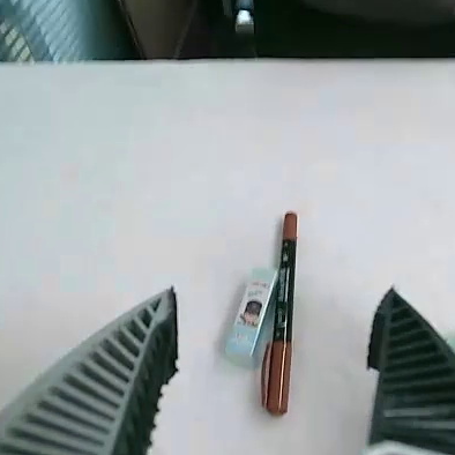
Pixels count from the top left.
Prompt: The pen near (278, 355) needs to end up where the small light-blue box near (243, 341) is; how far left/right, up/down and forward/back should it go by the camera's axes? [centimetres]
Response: left: 2.0, up: 0.6, forward: 0.5

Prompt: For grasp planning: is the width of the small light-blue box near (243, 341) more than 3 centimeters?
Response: No

